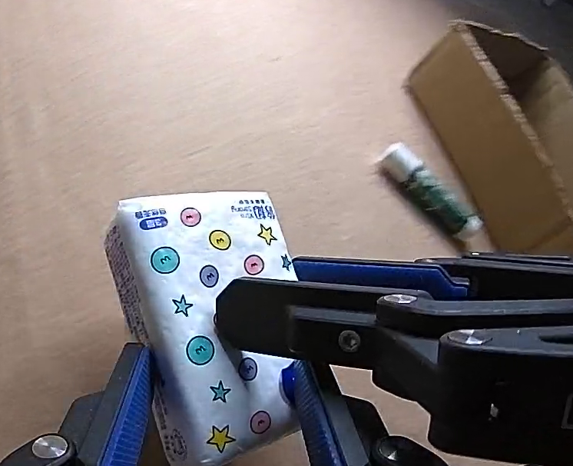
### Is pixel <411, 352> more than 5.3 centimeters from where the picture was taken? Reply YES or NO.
YES

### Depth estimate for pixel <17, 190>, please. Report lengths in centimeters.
16.4 centimeters

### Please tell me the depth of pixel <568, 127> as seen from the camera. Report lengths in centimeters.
37.3 centimeters

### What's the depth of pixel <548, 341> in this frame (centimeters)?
6.4 centimeters

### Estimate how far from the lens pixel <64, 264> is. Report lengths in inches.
6.4 inches

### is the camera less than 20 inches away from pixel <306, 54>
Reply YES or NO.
YES

